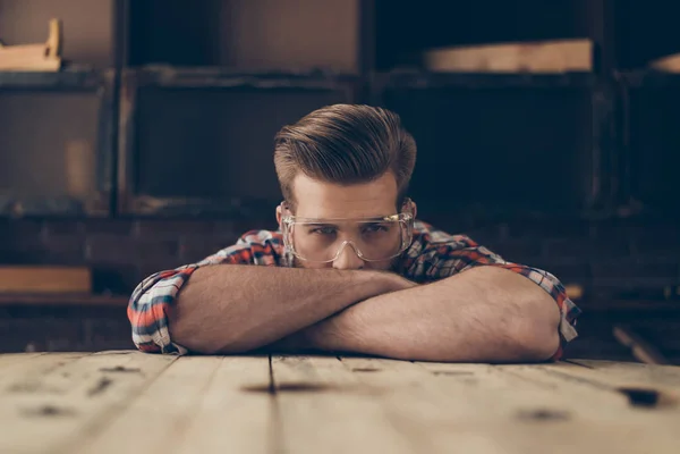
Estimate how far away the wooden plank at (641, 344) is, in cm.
272.3
